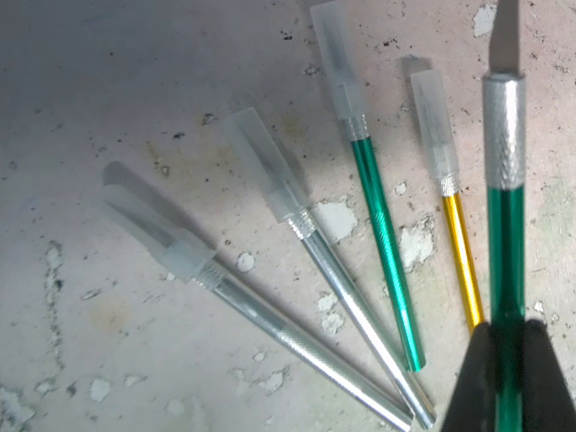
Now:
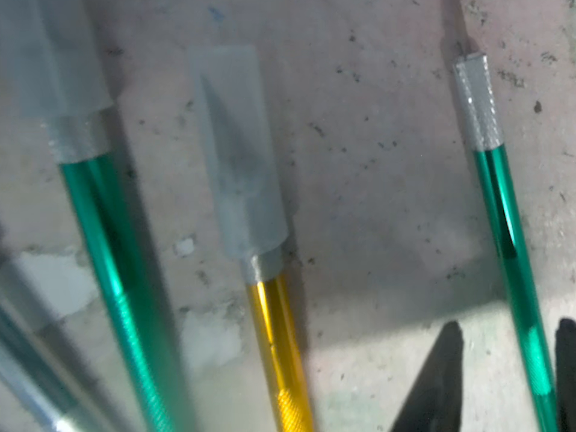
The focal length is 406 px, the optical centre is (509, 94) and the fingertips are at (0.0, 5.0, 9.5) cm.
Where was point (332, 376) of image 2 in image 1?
[483, 261]
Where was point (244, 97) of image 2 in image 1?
[431, 97]
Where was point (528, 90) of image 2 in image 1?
[570, 74]
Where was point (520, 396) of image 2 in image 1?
out of view
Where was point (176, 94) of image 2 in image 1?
[395, 102]
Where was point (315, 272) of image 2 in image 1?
[470, 195]
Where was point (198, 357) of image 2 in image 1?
[409, 257]
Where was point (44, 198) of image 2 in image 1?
[330, 170]
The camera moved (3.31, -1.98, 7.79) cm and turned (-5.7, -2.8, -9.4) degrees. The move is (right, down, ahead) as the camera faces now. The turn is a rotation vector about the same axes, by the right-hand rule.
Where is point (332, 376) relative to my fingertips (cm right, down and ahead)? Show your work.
In image 1: (483, 261)
Lens distortion: small
Without the rotation = (483, 261) rotated by (5.7, 2.8, 9.4) degrees = (481, 211)
Parallax in y = 211 - 376 = -165 px
Pixels from centre = 211 - 94 = 117 px
Depth = (focal length * move down - pixels from centre * move ahead) / parallax = (406 * (-1.98) - 117 * 7.79) / (-165) = (-803.88 - 911.43) / (-165) = -1715.31 / (-165) = 10.4 cm
Right of the camera: about -4.5 cm
Down from the camera: about 6.7 cm
Offset = (right, down, depth) - fingertips = (-4.5, 6.7, 10.4) - (0.0, 5.0, 9.5) = (-4.5, 1.7, 0.9) cm
Between the fingers? no
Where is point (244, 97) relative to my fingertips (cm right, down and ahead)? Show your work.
In image 1: (431, 97)
Lens distortion: small
Without the rotation = (431, 97) rotated by (5.7, 2.8, 9.4) degrees = (455, 46)
Parallax in x = 455 - 244 = 211 px
Pixels from centre = 455 - 509 = -54 px
Depth = (focal length * move right - pixels from centre * move ahead) / parallax = (406 * 3.31 - (-54) * 7.79) / 211 = (1343.86 - (-420.66)) / 211 = 1764.52 / 211 = 8.4 cm
Right of the camera = (x - centre x) * depth / focal length = (244 - 509) * 8.4 / 406 = -5.5 cm
Down from the camera = (y - centre y) * depth / focal length = (97 - 94) * 8.4 / 406 = 0.1 cm
Offset = (right, down, depth) - fingertips = (-5.5, 0.1, 8.4) - (0.0, 5.0, 9.5) = (-5.5, -4.9, -1.1) cm
Between the fingers? no
